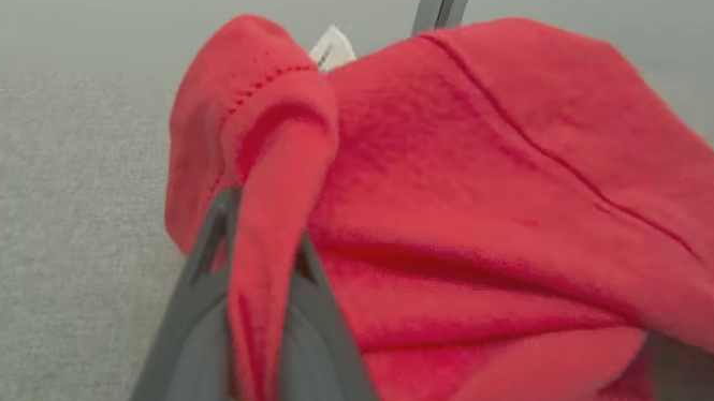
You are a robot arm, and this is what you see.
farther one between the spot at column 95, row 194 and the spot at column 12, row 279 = spot at column 95, row 194
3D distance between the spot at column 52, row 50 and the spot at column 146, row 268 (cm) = 55.8
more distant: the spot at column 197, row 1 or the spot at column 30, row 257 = spot at column 197, row 1
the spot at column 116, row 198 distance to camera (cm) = 21.9
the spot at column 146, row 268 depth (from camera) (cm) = 19.3
